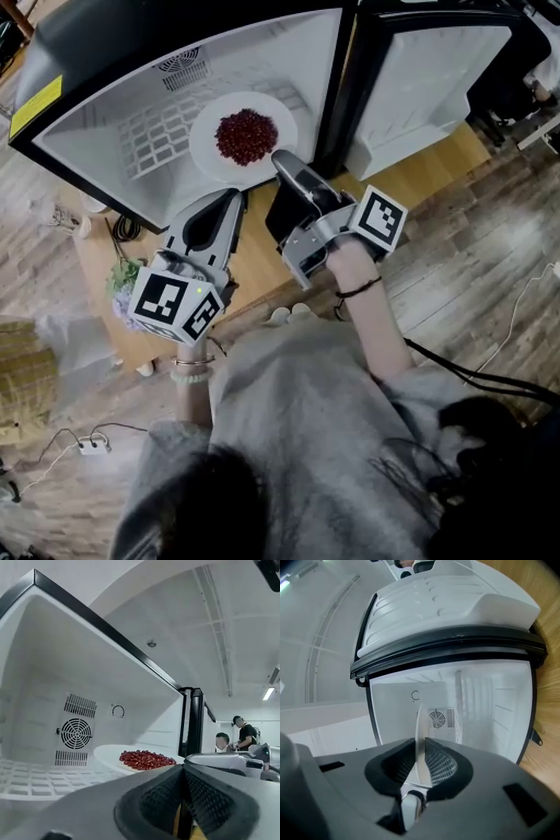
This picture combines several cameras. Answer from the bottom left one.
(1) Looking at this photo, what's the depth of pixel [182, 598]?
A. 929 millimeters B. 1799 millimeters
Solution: B
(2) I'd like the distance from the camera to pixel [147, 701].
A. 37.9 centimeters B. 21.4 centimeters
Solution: A
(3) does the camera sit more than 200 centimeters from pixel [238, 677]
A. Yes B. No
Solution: A
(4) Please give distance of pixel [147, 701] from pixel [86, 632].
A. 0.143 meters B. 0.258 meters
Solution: B
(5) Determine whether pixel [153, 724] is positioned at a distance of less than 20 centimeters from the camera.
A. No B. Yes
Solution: A
